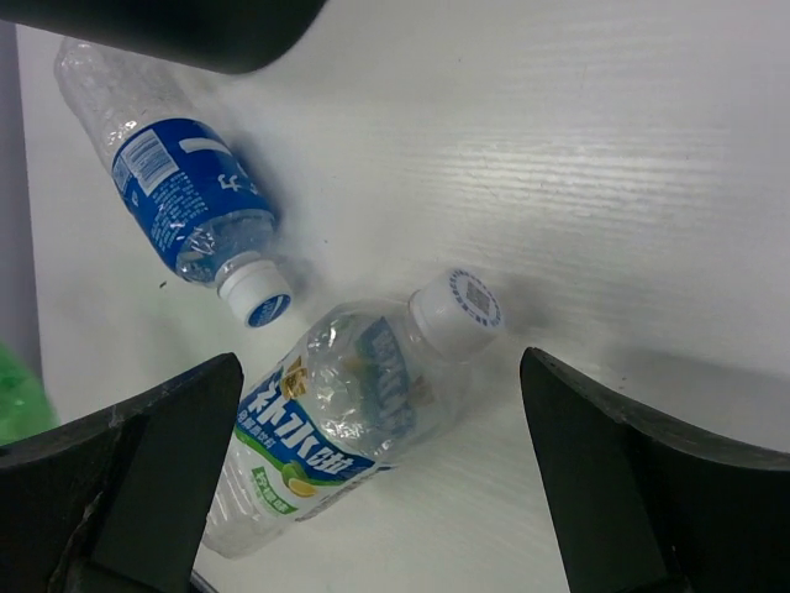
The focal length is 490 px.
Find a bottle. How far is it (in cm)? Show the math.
Position in the image: (195, 204)
Opposite edges: (128, 208), (222, 140)
Apparent size = sqrt((222 - 128)**2 + (208 - 140)**2) = 116 px
Actual size ~ 6.0 cm
Depth = focal length * actual size / apparent size = 490 * 6.0 / 116 = 25.3 cm
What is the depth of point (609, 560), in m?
0.088
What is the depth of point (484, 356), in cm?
20.9
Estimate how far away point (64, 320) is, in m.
0.489
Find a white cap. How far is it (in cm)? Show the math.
Position in the image: (457, 311)
Opposite edges: (432, 282), (483, 347)
Apparent size = sqrt((483 - 432)**2 + (347 - 282)**2) = 83 px
Actual size ~ 2.9 cm
Depth = focal length * actual size / apparent size = 490 * 2.9 / 83 = 17.1 cm
